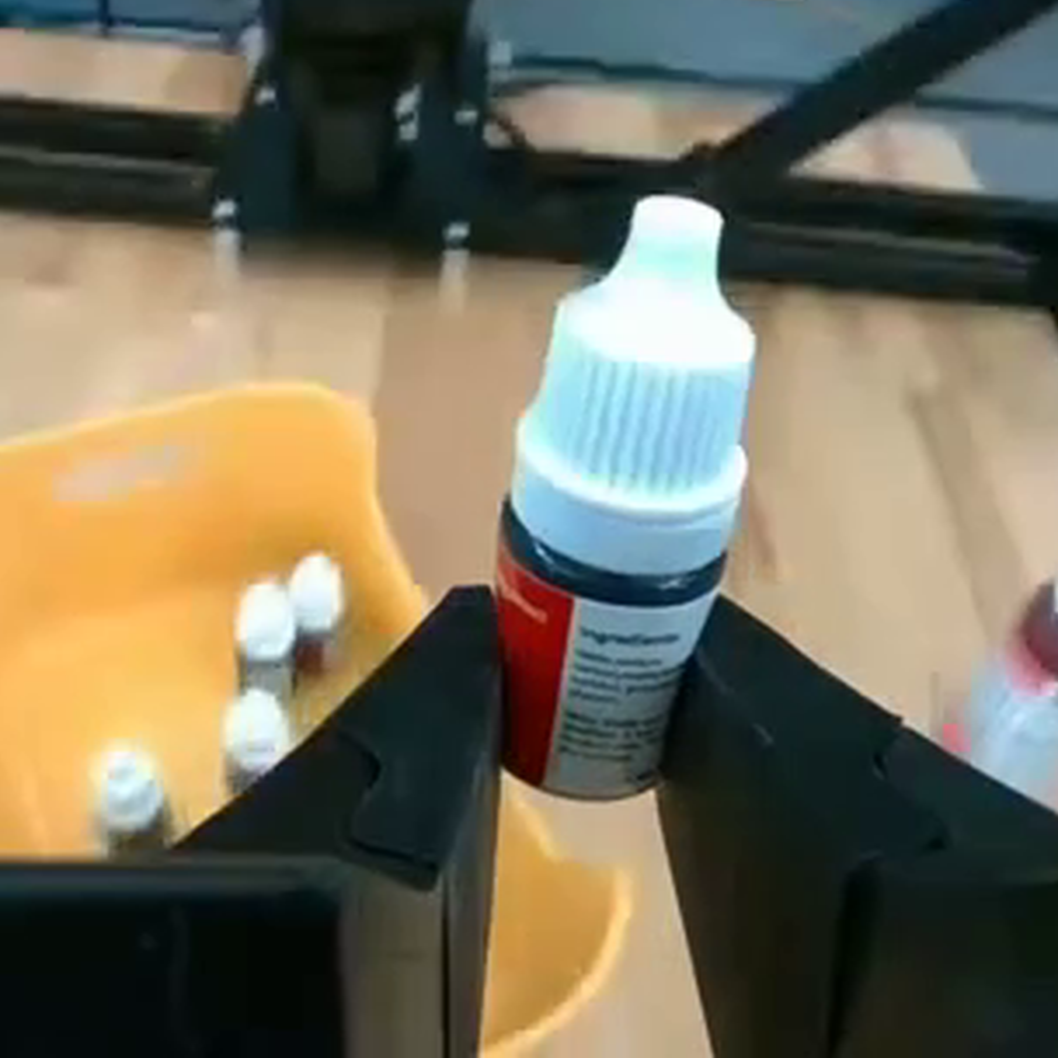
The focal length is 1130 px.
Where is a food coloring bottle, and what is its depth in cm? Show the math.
Location: (617, 558)
Opposite edges: (569, 794), (677, 201)
Size in pixels = √((677 − 569)² + (794 − 201)²) = 603 px
Physical size ≈ 4.8 cm
Depth = focal length × physical size / size in pixels = 1130 × 4.8 / 603 = 9.0 cm
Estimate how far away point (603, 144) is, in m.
0.627
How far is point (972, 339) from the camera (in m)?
0.537
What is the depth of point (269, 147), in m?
0.523
